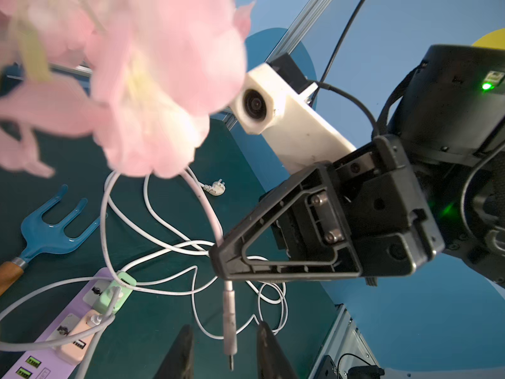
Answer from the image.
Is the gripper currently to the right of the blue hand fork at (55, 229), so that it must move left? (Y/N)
Y
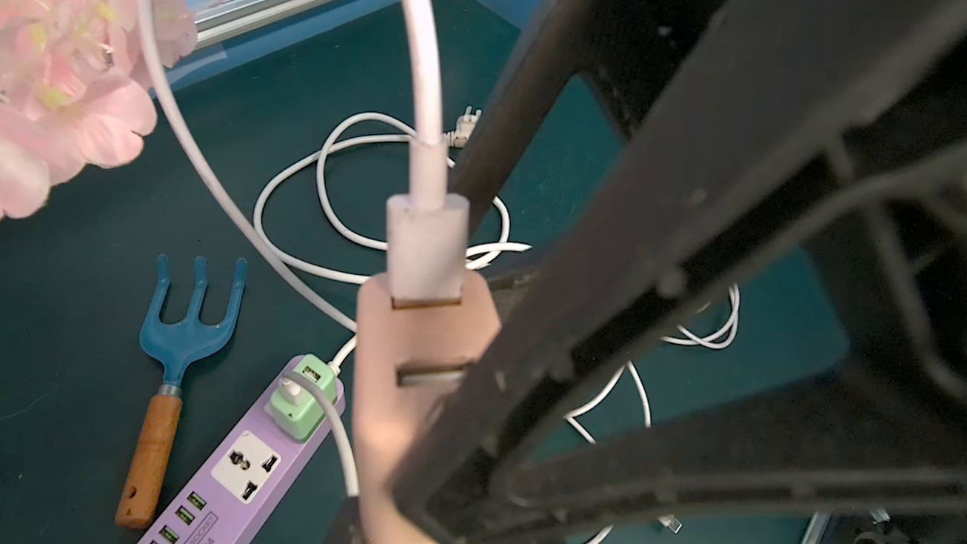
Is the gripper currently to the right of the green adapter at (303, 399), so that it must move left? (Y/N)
Y
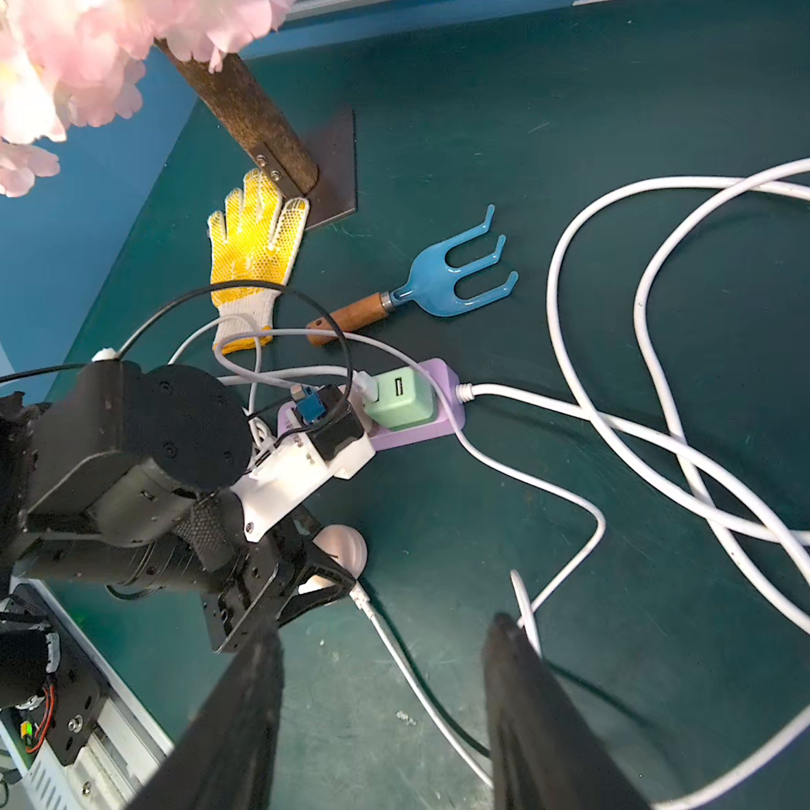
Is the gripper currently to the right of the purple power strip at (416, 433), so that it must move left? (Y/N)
N
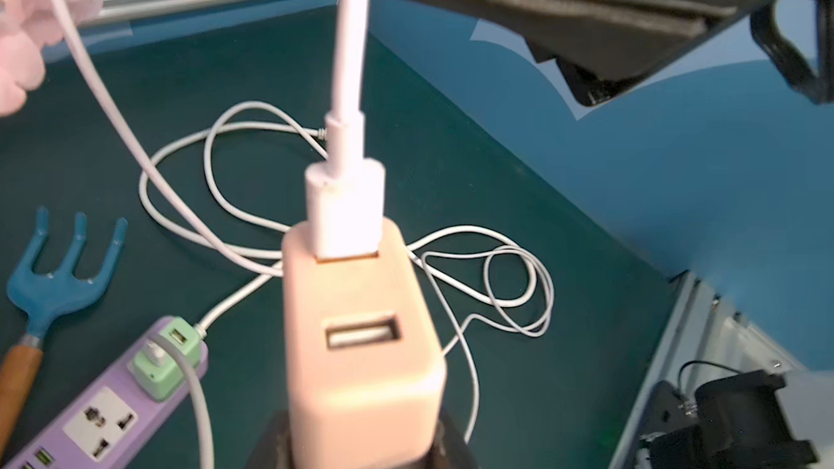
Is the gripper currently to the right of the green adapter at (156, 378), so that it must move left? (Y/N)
Y
